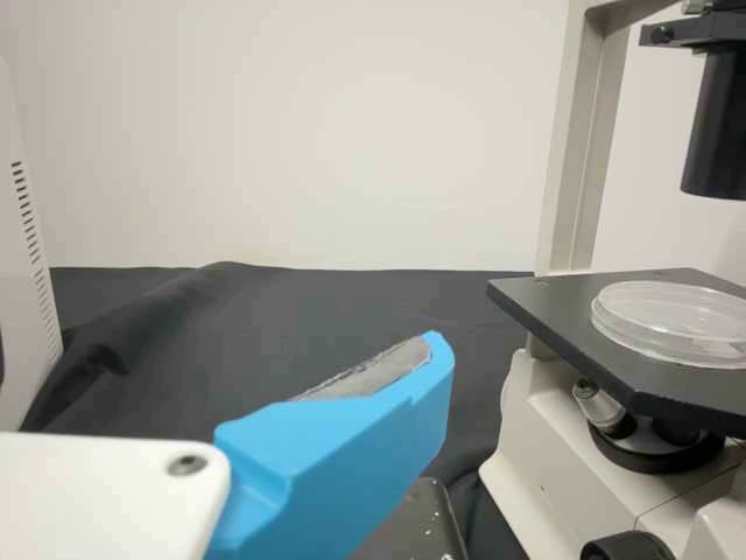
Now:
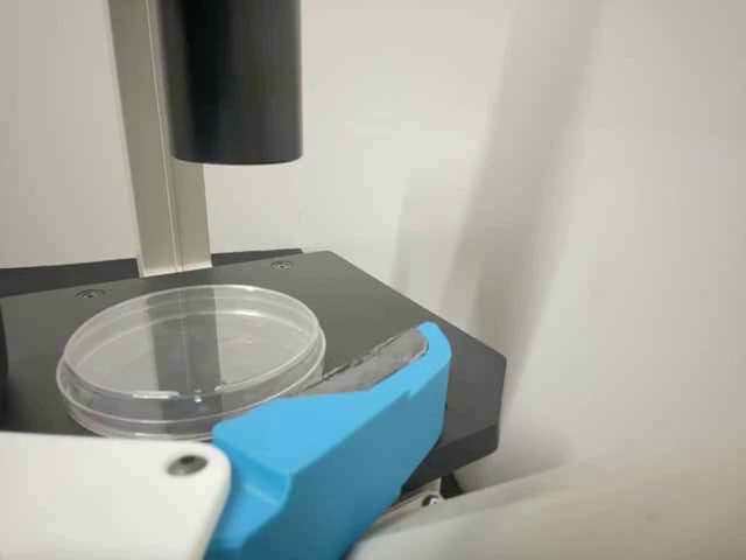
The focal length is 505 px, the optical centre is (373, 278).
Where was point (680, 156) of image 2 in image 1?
out of view
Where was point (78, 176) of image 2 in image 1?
[404, 230]
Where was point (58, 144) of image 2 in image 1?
[397, 205]
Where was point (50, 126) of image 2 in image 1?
[395, 193]
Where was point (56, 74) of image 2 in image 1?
[407, 155]
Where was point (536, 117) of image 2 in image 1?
out of view
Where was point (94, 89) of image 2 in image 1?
[430, 166]
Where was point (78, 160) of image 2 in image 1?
[407, 218]
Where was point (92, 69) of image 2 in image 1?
[432, 152]
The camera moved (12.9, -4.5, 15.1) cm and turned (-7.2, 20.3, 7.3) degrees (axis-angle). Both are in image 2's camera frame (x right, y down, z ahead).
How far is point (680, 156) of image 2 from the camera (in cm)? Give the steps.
Same point in image 1: out of view, so can't triangulate
Depth by eye ≈ 28.8 cm
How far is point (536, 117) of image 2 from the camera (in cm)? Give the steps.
Same point in image 1: out of view, so can't triangulate
Depth by eye ≈ 36.2 cm
